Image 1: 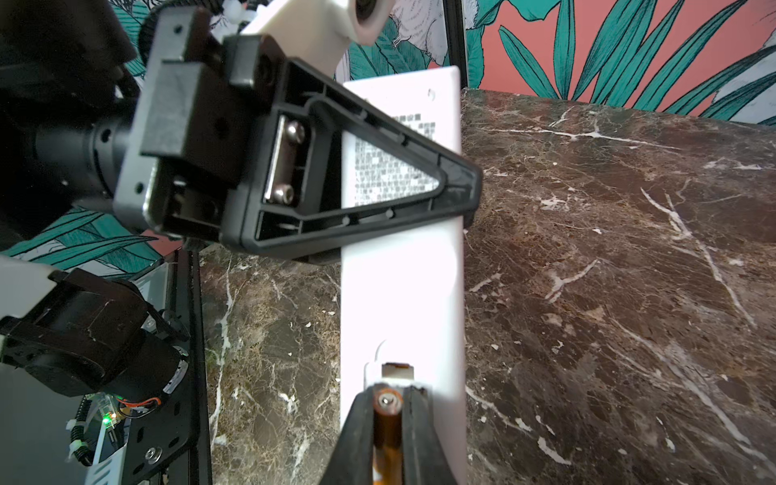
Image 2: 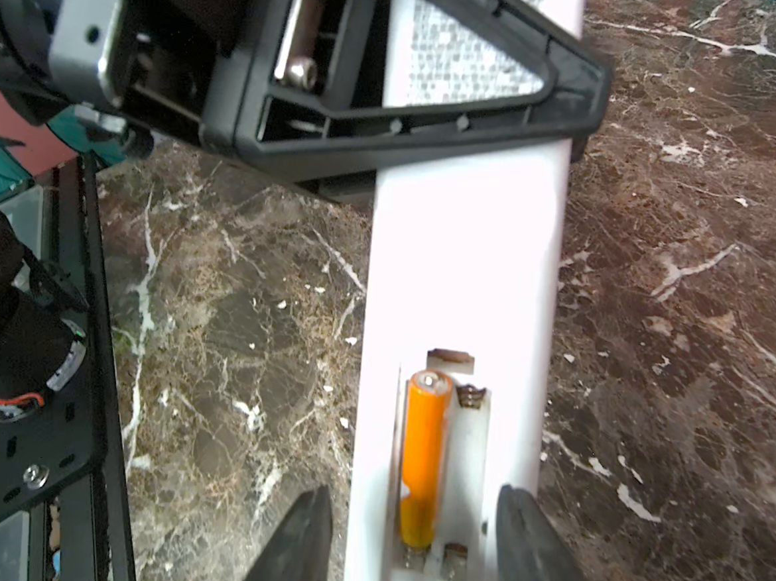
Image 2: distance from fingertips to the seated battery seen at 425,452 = 0.016 m
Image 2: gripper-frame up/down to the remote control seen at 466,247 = up: 0.040 m
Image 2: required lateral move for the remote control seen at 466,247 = right
